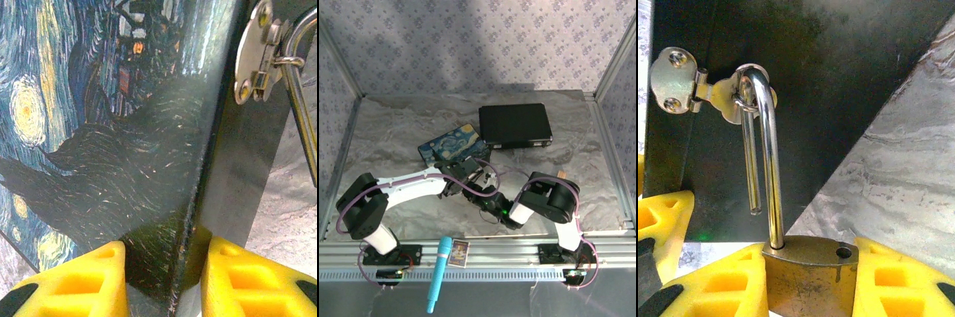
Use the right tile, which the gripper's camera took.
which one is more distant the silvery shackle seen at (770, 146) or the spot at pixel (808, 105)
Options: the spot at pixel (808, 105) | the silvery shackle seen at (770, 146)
the spot at pixel (808, 105)

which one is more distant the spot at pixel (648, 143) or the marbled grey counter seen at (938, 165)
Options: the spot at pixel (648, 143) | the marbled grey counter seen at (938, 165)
the spot at pixel (648, 143)

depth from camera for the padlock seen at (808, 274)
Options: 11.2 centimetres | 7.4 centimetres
7.4 centimetres

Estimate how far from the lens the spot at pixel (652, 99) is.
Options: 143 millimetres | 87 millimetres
87 millimetres

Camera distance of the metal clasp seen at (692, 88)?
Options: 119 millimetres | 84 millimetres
84 millimetres

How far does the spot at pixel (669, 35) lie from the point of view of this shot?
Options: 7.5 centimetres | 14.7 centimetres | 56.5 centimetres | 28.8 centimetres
7.5 centimetres

